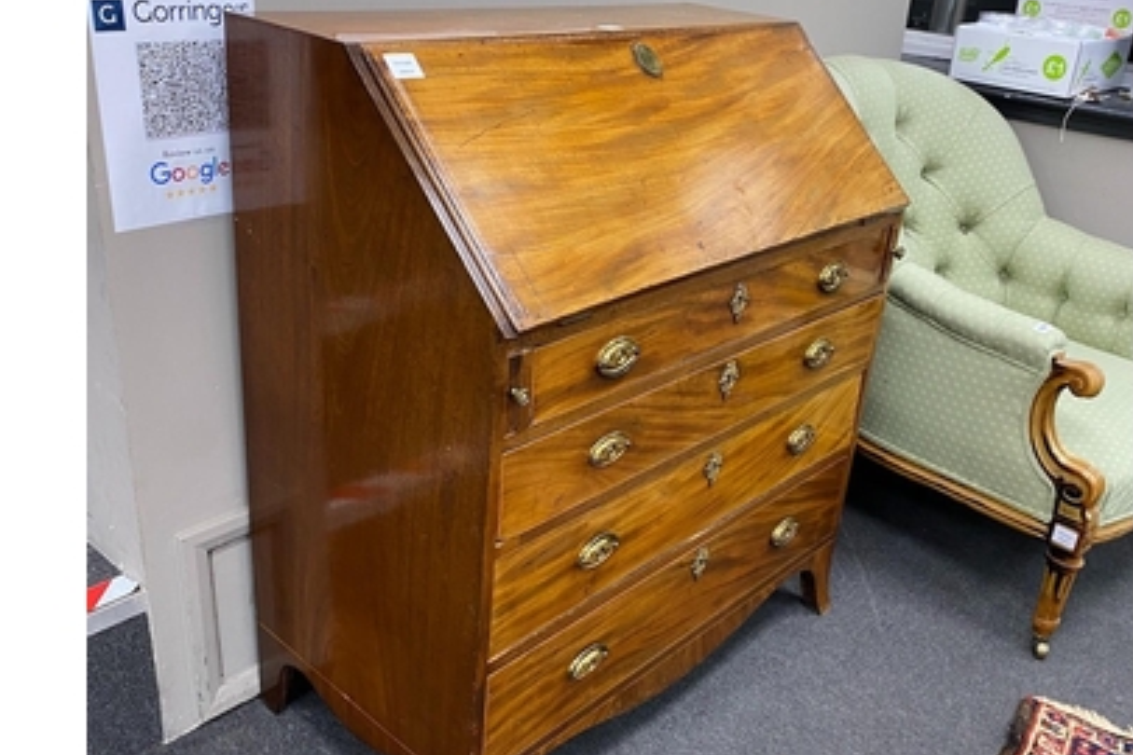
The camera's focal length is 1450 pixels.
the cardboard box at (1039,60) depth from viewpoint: 3030 mm
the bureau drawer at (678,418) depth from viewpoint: 1886 mm
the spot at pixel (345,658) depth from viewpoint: 1980 mm
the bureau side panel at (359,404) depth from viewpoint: 1782 mm
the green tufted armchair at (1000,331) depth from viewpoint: 2322 mm
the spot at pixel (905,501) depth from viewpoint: 2944 mm
